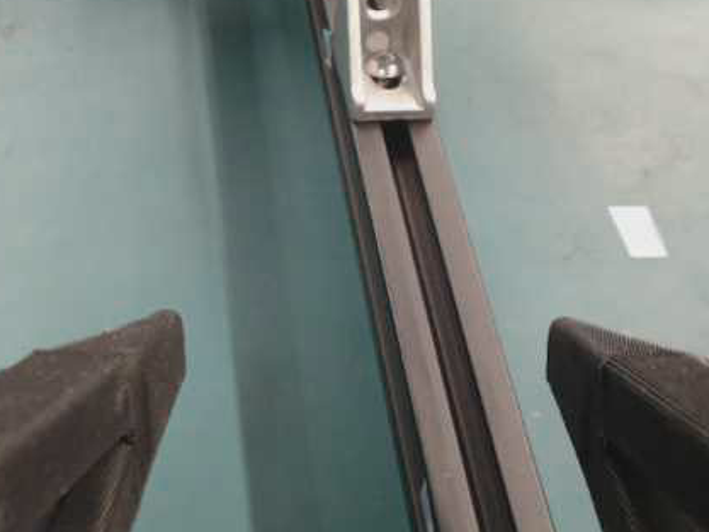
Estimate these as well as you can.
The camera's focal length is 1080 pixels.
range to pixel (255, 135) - 278 mm.
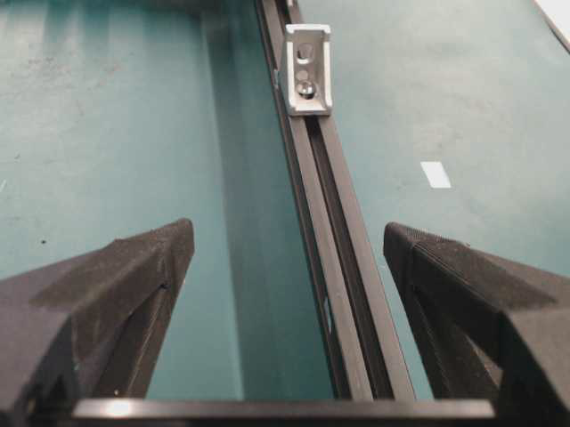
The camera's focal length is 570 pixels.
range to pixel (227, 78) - 305 mm.
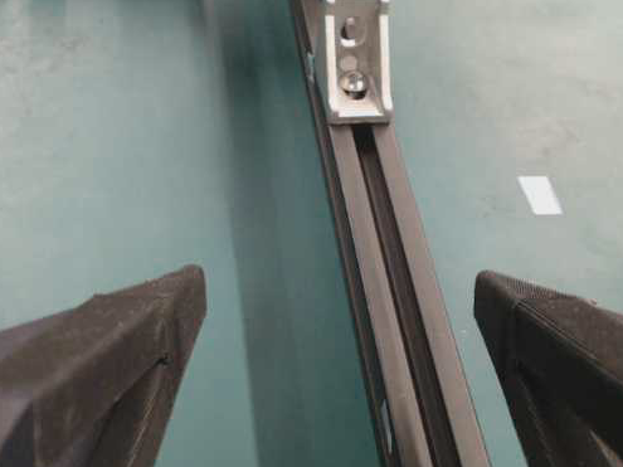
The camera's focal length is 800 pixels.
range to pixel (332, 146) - 224 mm.
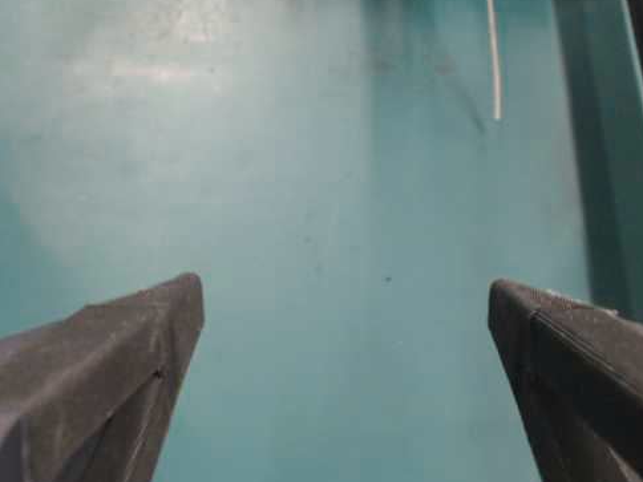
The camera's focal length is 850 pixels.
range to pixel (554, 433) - 135 mm.
